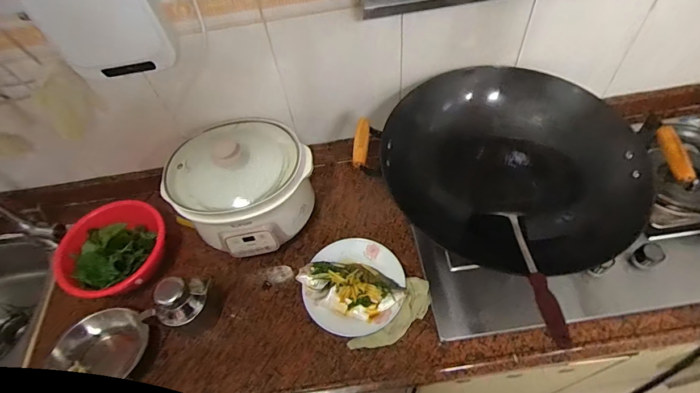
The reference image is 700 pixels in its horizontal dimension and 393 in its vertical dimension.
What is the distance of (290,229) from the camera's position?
82.9 cm

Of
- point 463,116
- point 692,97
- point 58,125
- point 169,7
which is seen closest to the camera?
point 169,7

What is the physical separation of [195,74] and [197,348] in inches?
21.32

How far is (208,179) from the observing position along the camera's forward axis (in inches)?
29.94

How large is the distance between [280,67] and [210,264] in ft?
1.502

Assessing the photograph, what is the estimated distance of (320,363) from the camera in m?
0.724

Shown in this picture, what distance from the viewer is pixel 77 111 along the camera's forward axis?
840mm

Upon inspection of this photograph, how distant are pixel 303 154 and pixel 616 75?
0.739 meters

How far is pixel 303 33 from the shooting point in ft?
2.363

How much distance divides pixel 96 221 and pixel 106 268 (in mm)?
177

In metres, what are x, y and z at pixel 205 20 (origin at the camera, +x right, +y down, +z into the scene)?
(-0.252, -0.308, 0.677)

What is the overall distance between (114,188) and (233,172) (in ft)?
1.445

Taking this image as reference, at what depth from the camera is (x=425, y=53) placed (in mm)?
796

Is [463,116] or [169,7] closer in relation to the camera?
[169,7]

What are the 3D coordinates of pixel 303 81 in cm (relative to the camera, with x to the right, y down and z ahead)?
(-9.7, -24.2, 81.6)

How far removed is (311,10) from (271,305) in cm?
57.5

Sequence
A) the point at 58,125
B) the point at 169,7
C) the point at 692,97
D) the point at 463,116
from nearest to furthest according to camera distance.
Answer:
the point at 169,7
the point at 463,116
the point at 58,125
the point at 692,97

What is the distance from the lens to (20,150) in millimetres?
841

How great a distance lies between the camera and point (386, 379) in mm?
695

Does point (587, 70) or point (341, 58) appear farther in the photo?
point (587, 70)

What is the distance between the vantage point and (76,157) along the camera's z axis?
3.211ft

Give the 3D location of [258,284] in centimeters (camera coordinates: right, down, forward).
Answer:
(-19.5, 18.8, 82.9)
